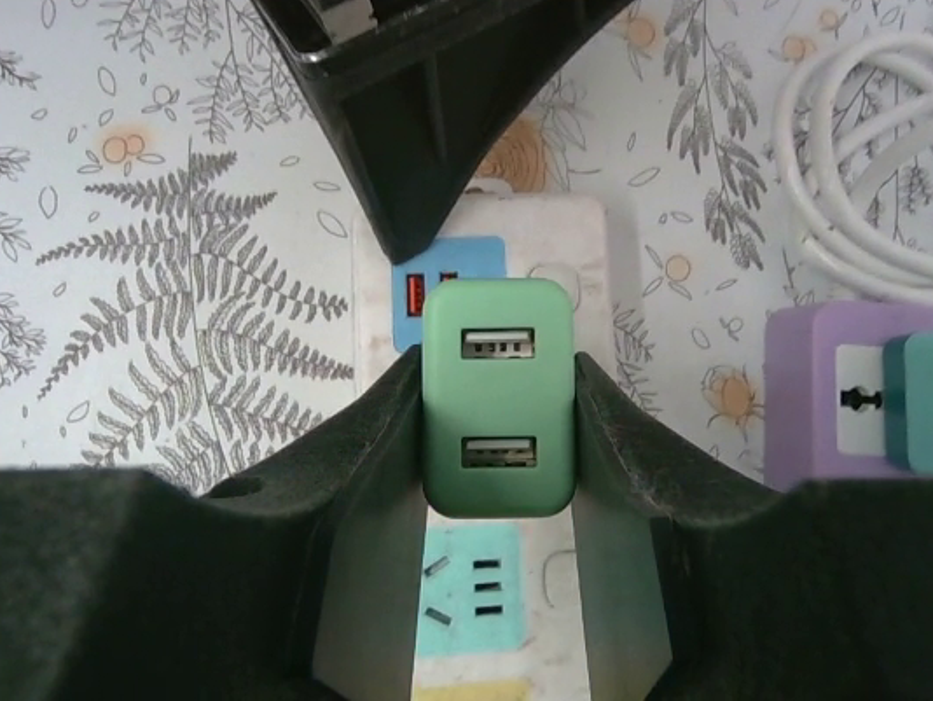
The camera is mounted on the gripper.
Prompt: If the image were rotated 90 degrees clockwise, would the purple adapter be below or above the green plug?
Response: below

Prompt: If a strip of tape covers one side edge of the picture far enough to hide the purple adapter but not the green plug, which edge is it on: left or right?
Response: right

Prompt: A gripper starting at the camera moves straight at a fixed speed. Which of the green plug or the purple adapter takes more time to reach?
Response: the purple adapter

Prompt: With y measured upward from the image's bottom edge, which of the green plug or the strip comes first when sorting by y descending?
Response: the strip

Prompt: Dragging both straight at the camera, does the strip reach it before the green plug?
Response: no

